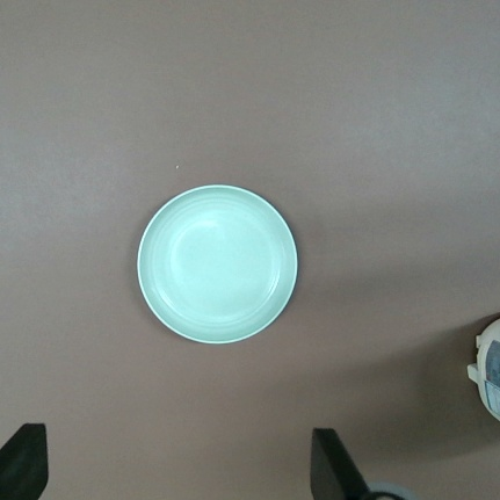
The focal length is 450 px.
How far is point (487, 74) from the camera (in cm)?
51.0
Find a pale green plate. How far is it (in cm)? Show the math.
Location: (218, 252)
Edge pixels: (138, 264), (296, 264)
Apparent span = 296 - 138 = 158 px
Physical span ≈ 18.9 cm
Depth = focal length * physical span / apparent span = 450 * 18.9 / 158 = 53.8 cm
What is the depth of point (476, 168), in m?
0.526
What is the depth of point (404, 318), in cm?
56.1
